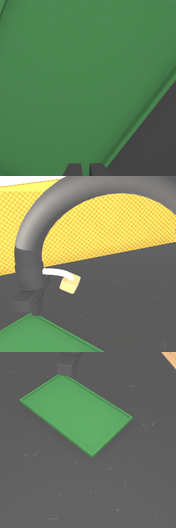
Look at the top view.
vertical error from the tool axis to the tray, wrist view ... 0.010 m up.
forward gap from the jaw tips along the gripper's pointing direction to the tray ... 0.126 m.
